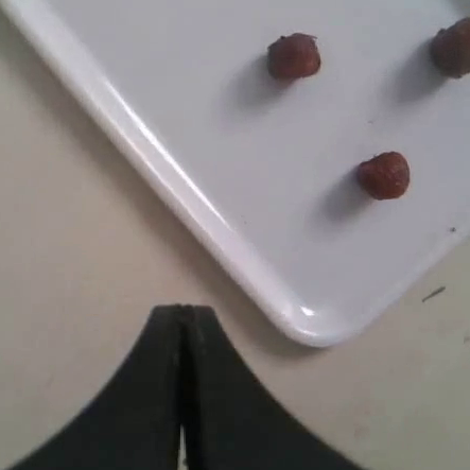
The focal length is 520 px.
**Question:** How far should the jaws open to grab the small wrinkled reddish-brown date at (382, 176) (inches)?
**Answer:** 1.0 inches.

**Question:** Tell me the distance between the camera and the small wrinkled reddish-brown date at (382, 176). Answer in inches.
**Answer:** 9.9 inches.

